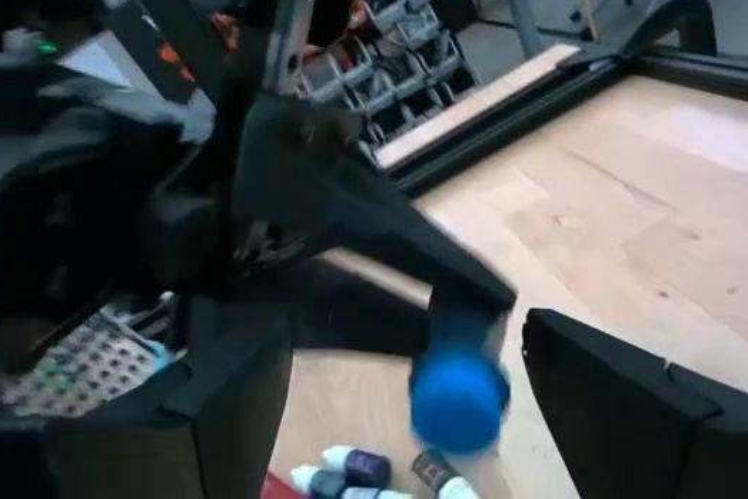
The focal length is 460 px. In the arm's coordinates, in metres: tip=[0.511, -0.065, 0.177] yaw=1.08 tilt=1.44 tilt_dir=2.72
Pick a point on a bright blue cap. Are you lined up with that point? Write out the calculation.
Bright blue cap: at (458, 396)
Going straight down, the gripper lands at: (411, 333)
Gap right in the picture ≈ 0.009 m
Gap up in the picture ≈ -0.028 m
Picture right, in the arm's axes = (cos(yaw), sin(yaw)) = (cos(1.08), sin(1.08)) = (0.471, 0.882)
Picture up, in the arm's axes = (-sin(yaw), cos(yaw)) = (-0.882, 0.471)
Move = gap right * picture right + gap up * picture up = 0.009 * (0.471, 0.882) + (-0.028) * (-0.882, 0.471) = (0.029, -0.005) m
New position = tip + move = (0.511, -0.065) + (0.029, -0.005) = (0.540, -0.070) m
Length of the move = sqrt(0.029^2 + (-0.005)^2) = 0.029 m
Lined up (within 0.02 m)? 0.029 >= 0.02, so no
